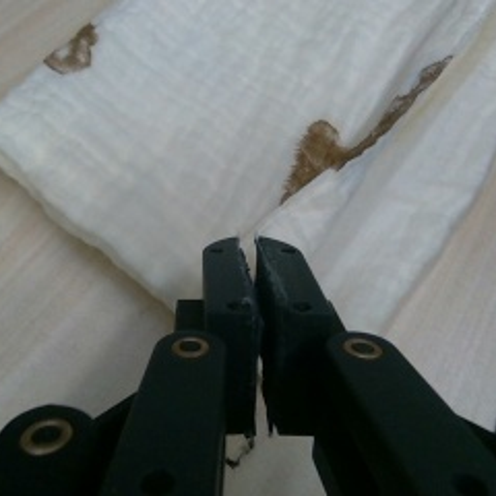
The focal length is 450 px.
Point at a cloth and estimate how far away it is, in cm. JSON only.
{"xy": [149, 129], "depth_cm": 15.0}
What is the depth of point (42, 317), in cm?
12.9
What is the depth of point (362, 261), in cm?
11.9
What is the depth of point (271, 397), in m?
0.08
